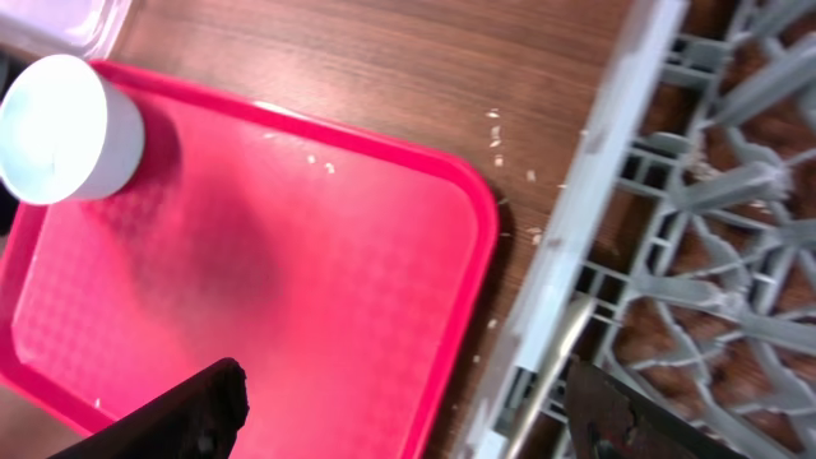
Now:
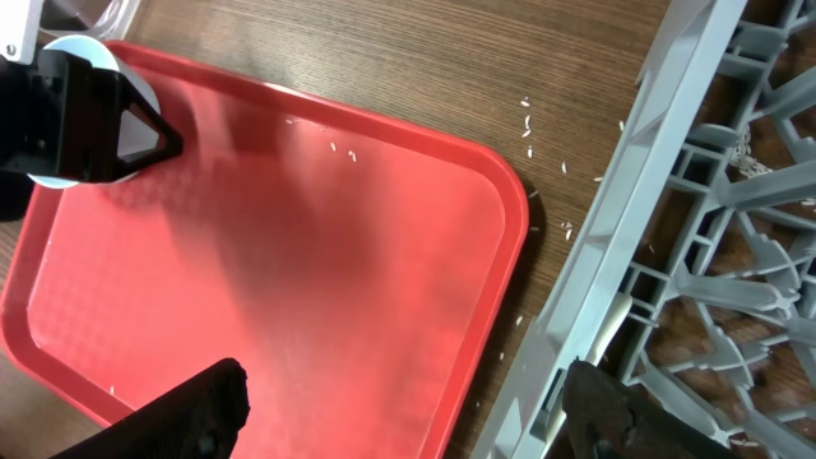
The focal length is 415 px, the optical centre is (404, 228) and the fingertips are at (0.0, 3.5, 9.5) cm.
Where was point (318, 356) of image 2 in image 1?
[298, 364]
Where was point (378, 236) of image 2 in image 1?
[355, 245]
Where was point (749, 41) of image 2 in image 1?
[696, 54]
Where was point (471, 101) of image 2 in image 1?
[442, 113]
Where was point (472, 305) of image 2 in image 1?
[446, 310]
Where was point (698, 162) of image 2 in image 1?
[655, 168]
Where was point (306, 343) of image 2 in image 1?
[287, 351]
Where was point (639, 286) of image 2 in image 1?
[605, 287]
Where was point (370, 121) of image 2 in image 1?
[346, 134]
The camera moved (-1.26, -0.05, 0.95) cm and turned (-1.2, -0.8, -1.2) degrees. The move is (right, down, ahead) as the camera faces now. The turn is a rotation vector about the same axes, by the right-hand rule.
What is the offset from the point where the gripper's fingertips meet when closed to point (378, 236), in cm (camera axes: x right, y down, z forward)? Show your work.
In image 1: (355, 245)
Lens distortion: small
With the camera's turn undone = (355, 245) rotated by (1.2, 0.8, 1.2) degrees = (361, 235)
Shift in x = 361 − 378 = -17 px
Pixels from centre = 361 − 404 = -43 px
Depth = (focal length × move right − pixels from centre × move ahead) ÷ shift = (415 × (-1.26) − (-43) × 0.95) ÷ (-17) = (-522.9 − (-40.85)) ÷ (-17) = -482.05 ÷ (-17) = 28.4 cm
Right of the camera = (x − centre x) × depth ÷ focal length = (378 − 404) × 28.4 ÷ 415 = -1.8 cm
Down from the camera = (y − centre y) × depth ÷ focal length = (236 − 228) × 28.4 ÷ 415 = 0.5 cm
From the fingertips = (right, down, depth) − fingertips = (-1.8, 0.5, 28.4) − (0.0, 3.5, 9.5) = (-1.8, -3.0, 18.9) cm
Between the fingers? no
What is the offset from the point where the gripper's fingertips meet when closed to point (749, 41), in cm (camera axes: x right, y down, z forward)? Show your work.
In image 1: (696, 54)
Lens distortion: small
With the camera's turn undone = (696, 54) rotated by (1.2, 0.8, 1.2) degrees = (711, 48)
Shift in x = 711 − 749 = -38 px
Pixels from centre = 711 − 404 = 307 px
Depth = (focal length × move right − pixels from centre × move ahead) ÷ shift = (415 × (-1.26) − 307 × 0.95) ÷ (-38) = (-522.9 − 291.65) ÷ (-38) = -814.55 ÷ (-38) = 21.4 cm
Right of the camera ≈ 18.0 cm
Down from the camera ≈ -9.8 cm
From the fingertips = (right, down, depth) − fingertips = (18.0, -9.8, 21.4) − (0.0, 3.5, 9.5) = (18.0, -13.3, 11.9) cm
Between the fingers? no
